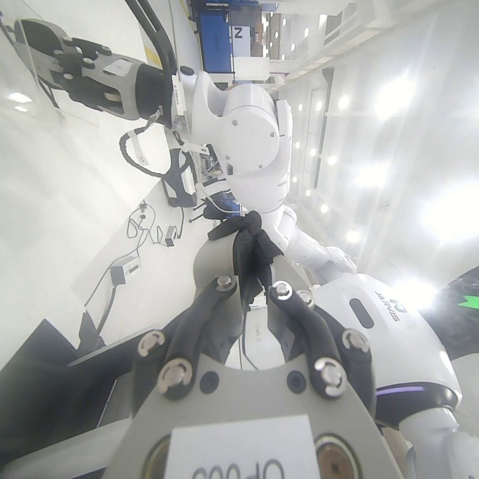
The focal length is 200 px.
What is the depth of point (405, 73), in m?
3.78
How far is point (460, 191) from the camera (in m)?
3.23
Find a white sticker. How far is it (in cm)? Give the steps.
Location: (276, 448)
Opposite edges: (169, 447), (314, 447)
Size in pixels = 314 - 169 = 145 px
Physical size: about 3.4 cm
Depth = focal length * physical size / size in pixels = 200 * 3.4 / 145 = 4.7 cm
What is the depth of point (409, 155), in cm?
383.9
